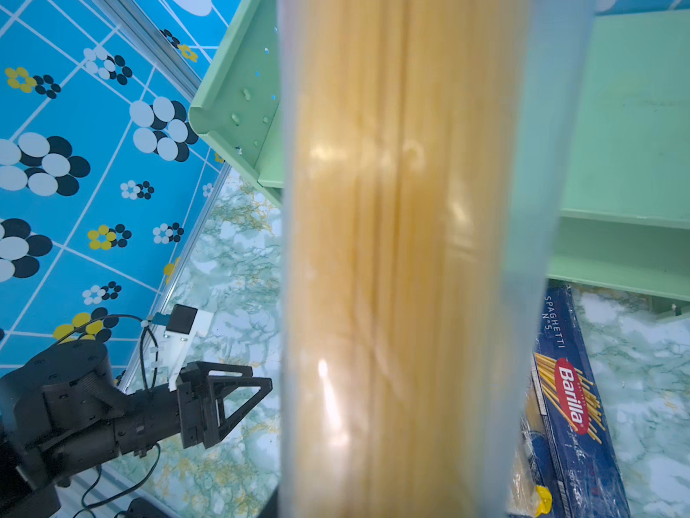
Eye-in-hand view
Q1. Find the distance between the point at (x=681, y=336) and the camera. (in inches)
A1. Approximately 14 inches.

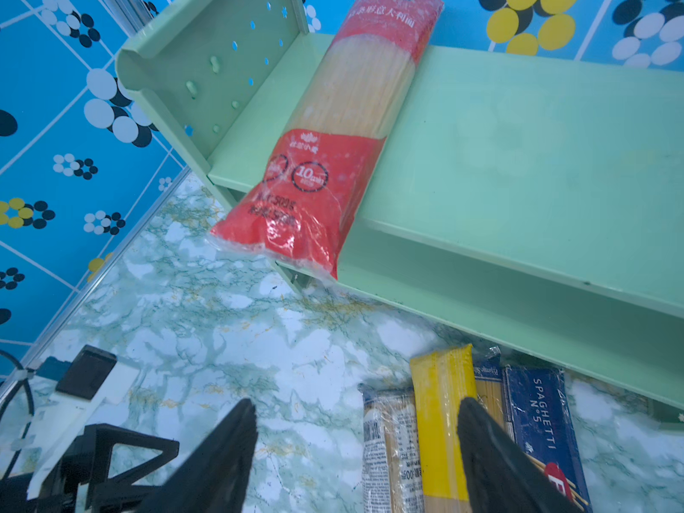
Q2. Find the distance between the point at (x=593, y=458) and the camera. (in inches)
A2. Approximately 13 inches.

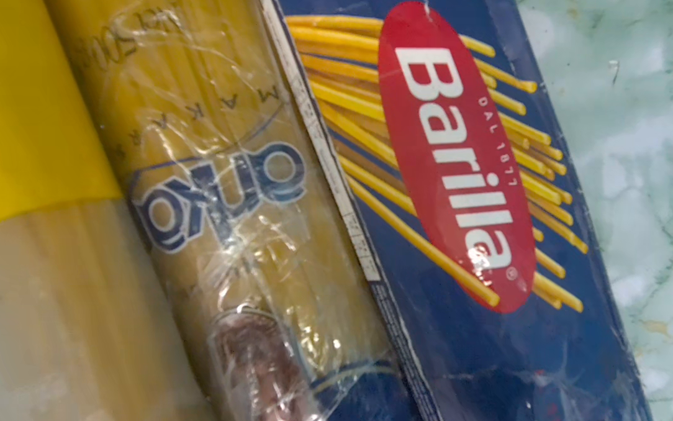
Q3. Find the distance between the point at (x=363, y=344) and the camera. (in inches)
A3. Approximately 5 inches.

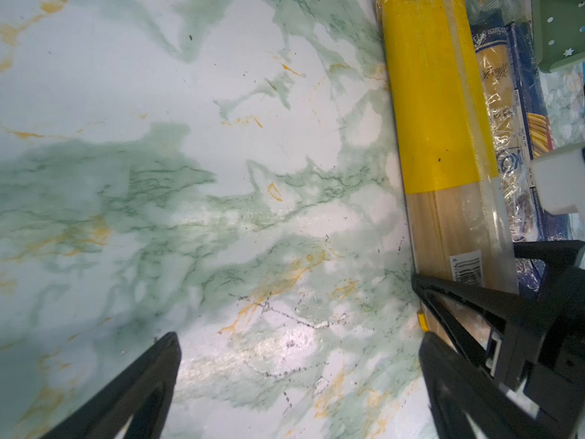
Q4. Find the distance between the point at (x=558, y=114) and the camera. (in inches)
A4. Approximately 15 inches.

